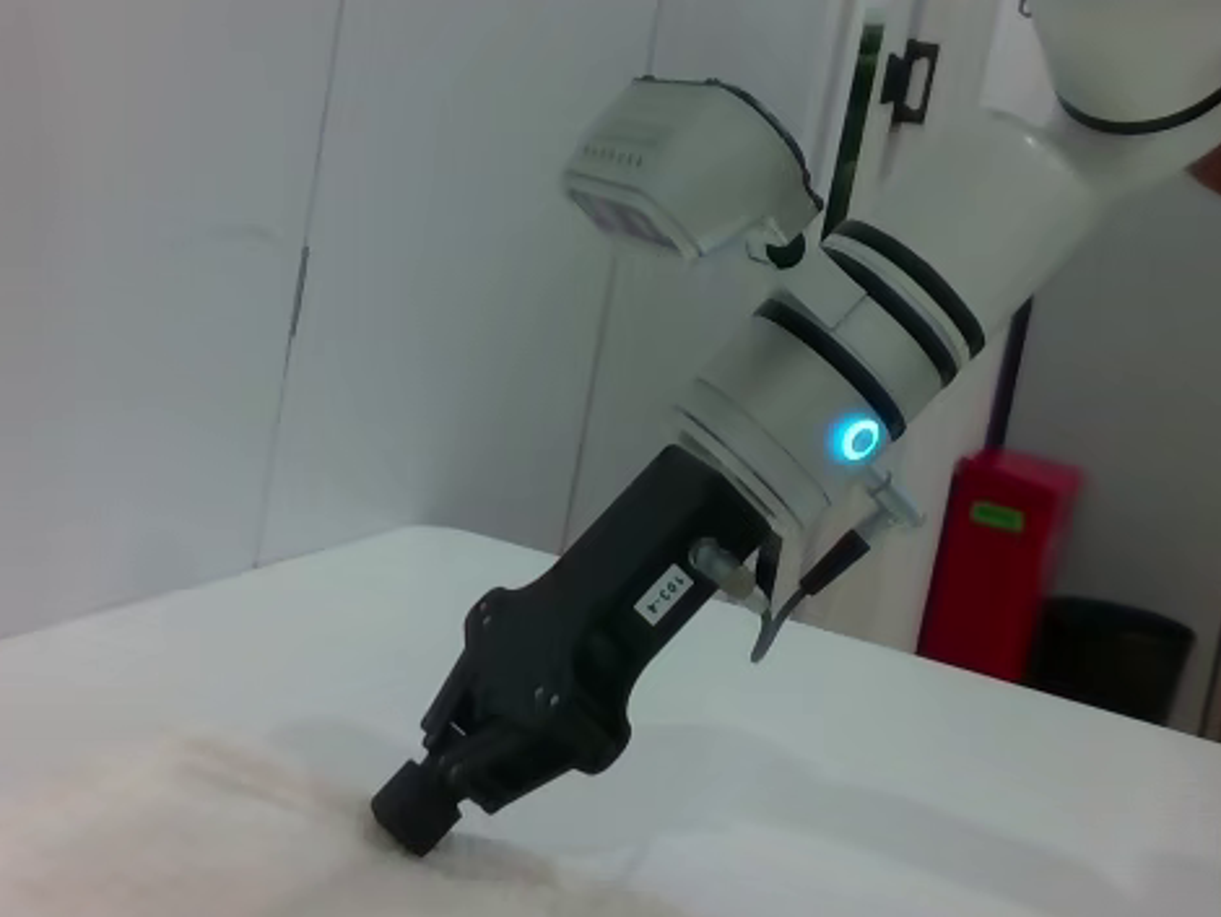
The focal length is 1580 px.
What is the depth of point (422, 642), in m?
0.71
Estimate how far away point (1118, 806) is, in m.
0.64
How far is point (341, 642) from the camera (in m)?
0.69
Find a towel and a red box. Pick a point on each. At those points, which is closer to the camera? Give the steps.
Towel: pixel (136, 866), depth ≈ 45.4 cm
Red box: pixel (998, 552), depth ≈ 294.4 cm
Comparison: 45.4 < 294.4
Answer: towel
